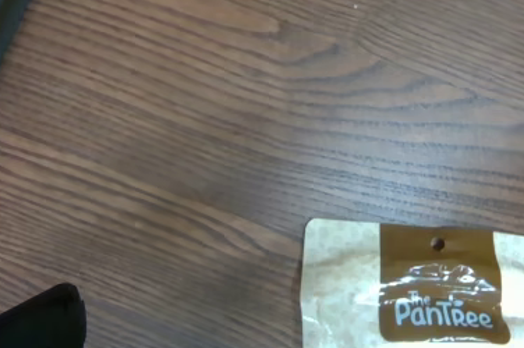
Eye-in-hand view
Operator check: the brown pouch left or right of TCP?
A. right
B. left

A

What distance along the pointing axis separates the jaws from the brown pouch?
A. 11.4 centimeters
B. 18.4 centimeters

A

